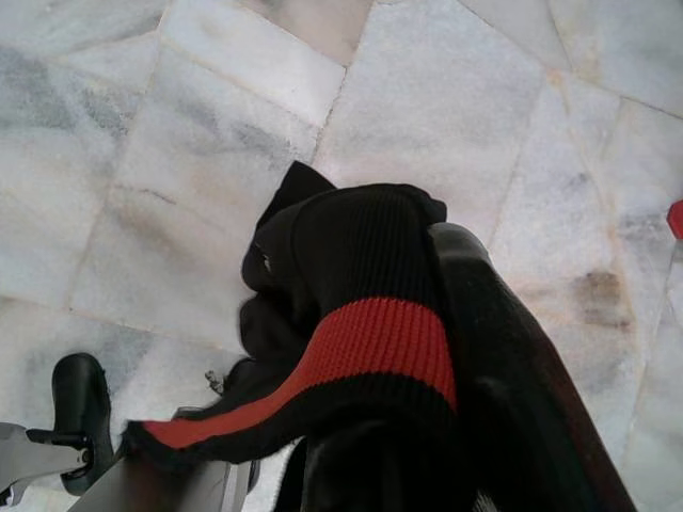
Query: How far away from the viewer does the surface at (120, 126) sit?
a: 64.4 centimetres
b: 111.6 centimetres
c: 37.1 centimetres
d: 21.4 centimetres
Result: a
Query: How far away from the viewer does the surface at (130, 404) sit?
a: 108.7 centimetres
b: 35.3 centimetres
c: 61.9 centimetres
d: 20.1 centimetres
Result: c
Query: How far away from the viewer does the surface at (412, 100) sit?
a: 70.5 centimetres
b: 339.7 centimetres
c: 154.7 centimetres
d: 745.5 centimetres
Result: a
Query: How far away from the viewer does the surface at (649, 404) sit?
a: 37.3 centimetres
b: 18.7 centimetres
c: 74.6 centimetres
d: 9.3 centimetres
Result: c
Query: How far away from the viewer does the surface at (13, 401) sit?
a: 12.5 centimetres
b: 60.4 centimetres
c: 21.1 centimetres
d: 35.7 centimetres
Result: b
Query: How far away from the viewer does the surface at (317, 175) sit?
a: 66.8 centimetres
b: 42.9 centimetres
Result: a
